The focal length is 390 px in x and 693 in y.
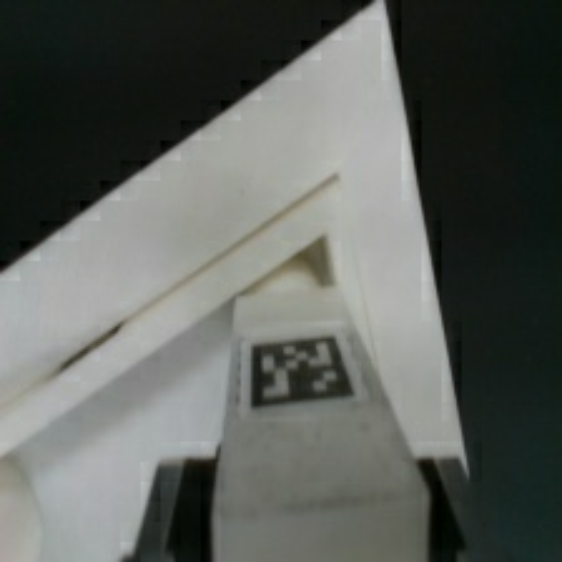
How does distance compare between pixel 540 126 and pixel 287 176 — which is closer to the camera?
pixel 287 176

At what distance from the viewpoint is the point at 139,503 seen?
153mm

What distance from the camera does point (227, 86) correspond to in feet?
0.438

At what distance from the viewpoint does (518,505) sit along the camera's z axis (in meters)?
0.160

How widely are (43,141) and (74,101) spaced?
13 millimetres

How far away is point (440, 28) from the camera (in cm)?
13.3

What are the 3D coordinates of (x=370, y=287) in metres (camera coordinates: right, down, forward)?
(0.025, 0.002, 0.117)

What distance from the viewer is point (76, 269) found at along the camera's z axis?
11.3cm

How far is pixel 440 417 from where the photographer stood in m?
0.123

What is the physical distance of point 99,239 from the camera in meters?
0.112

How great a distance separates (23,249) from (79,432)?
42 millimetres

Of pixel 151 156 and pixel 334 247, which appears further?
pixel 151 156

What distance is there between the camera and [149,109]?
0.134 m

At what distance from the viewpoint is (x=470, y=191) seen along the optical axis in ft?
0.464

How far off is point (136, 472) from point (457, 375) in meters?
0.124

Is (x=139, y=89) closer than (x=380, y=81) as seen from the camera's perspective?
No

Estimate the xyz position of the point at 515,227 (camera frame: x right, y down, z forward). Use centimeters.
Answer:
(8.3, -1.0, 14.4)

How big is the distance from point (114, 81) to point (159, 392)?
0.063 metres

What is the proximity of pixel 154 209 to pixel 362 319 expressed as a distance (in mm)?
63

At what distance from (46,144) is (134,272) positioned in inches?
1.92

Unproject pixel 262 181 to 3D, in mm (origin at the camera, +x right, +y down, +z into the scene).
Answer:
(-6, -15, 112)
